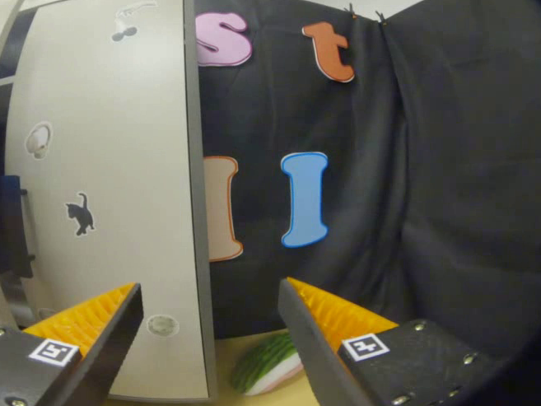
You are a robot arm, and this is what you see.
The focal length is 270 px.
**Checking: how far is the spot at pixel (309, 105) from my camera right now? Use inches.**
28.5 in

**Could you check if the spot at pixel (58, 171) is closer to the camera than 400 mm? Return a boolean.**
true

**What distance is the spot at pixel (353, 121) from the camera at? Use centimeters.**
77.1 cm

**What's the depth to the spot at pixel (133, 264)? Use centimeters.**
27.5 cm

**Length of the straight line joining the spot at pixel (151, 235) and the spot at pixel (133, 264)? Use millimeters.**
49 mm

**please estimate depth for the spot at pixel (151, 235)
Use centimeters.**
27.8 cm

